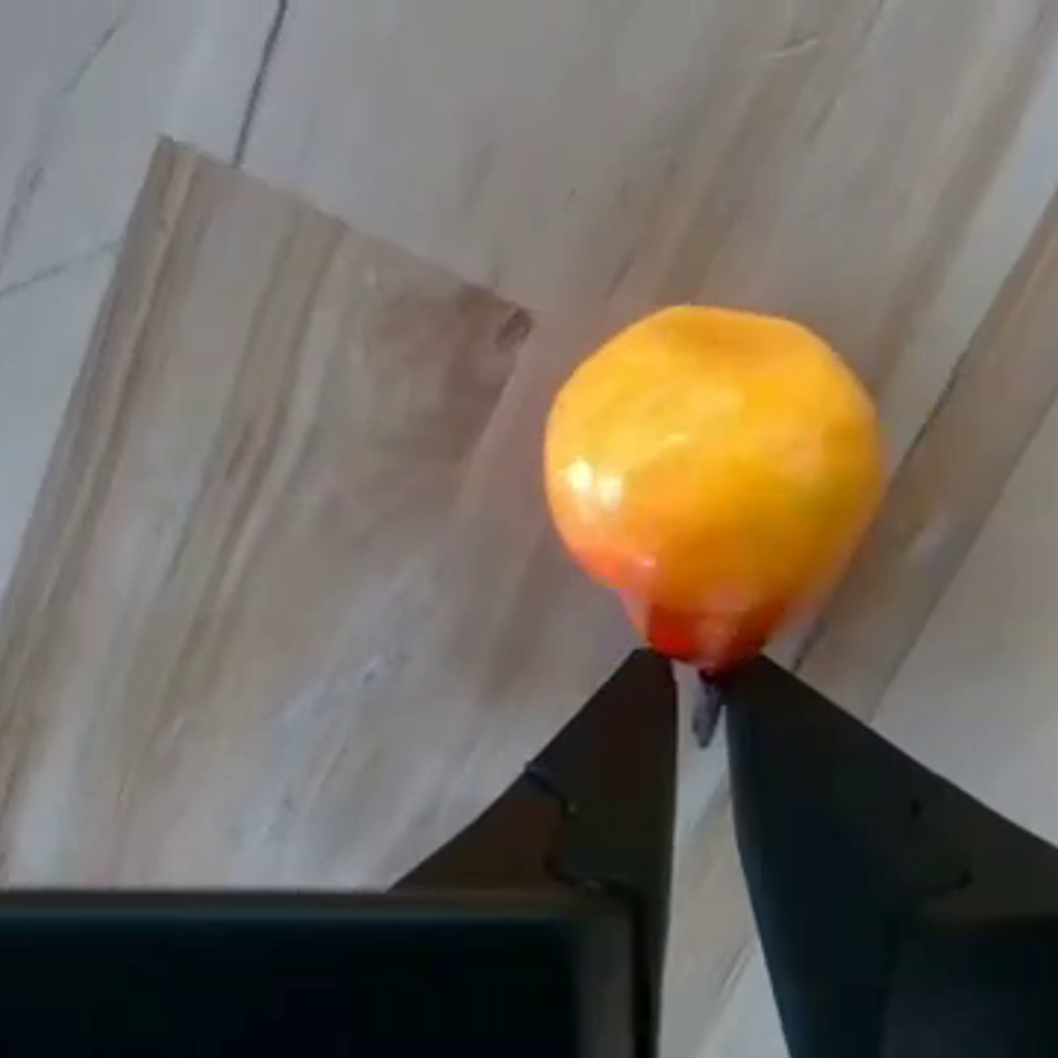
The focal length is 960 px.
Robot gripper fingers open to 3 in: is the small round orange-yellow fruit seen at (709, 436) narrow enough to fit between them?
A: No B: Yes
B
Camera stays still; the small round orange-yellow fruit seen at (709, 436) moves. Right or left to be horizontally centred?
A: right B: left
B
